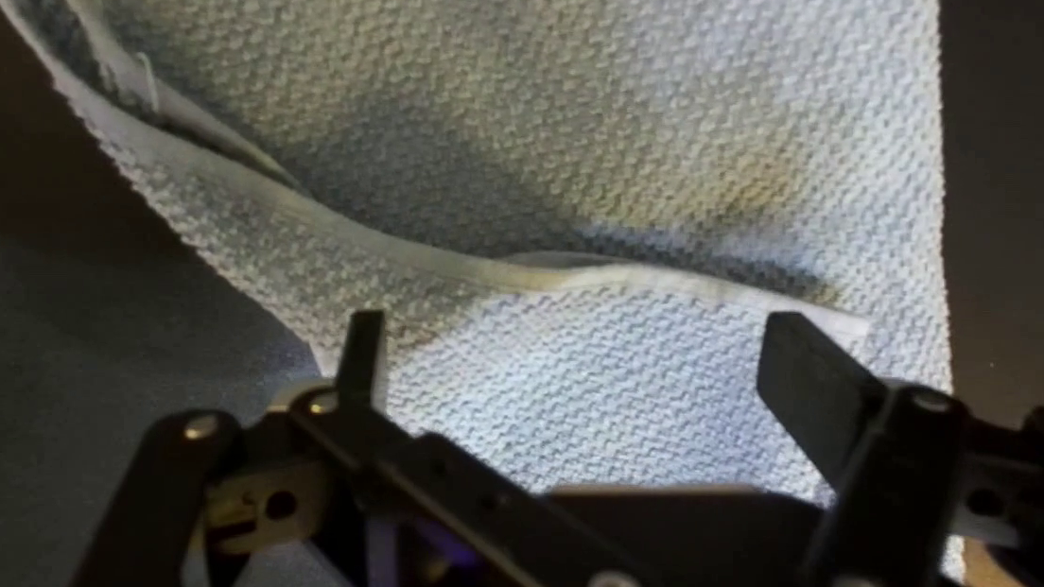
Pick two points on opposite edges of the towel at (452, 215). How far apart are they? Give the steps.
Actual size ≈ 21.0 cm
Endpoints: (162, 215), (941, 215)
Size in pixels = 941 − 162 = 779 px
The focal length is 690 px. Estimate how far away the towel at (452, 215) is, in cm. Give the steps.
Depth = focal length × actual size / size in pixels = 690 × 21.0 / 779 = 18.6 cm
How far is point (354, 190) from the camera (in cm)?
18.1
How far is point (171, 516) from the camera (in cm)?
8.9
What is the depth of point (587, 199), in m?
0.186
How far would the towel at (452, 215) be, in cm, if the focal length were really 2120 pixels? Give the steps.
Depth = focal length × actual size / size in pixels = 2120 × 21.0 / 779 = 57.2 cm
